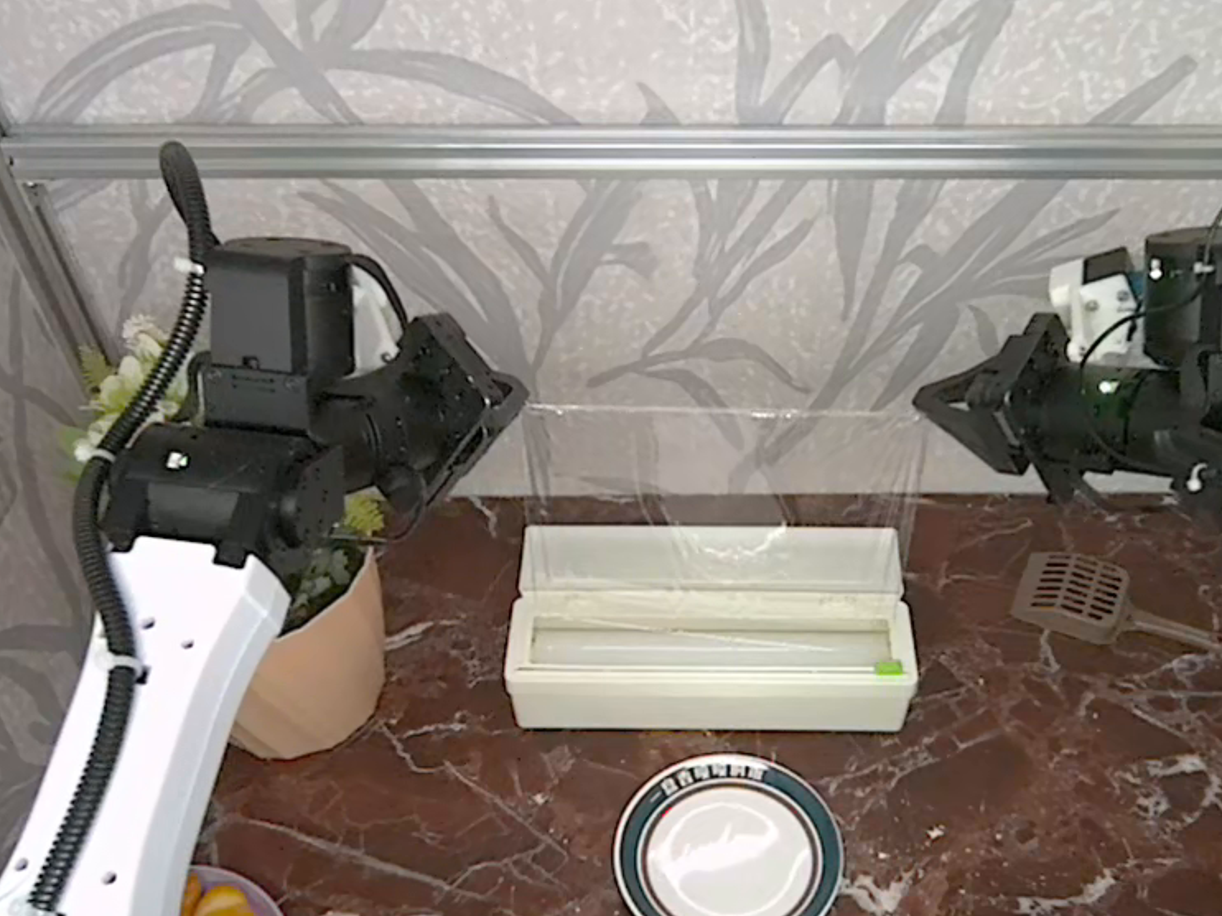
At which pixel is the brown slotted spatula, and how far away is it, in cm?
(1081, 595), 112.8 cm
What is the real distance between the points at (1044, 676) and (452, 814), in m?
0.539
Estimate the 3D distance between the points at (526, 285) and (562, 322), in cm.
5.0
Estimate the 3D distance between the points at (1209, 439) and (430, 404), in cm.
39.0
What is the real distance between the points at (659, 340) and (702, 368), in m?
0.050
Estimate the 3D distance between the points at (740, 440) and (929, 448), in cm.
19.3
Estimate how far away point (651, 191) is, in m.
1.014
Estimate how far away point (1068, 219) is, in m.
1.041
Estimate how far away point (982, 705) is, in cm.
108.1
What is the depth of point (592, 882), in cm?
96.7
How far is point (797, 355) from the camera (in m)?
1.148
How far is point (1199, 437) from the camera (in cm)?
57.3
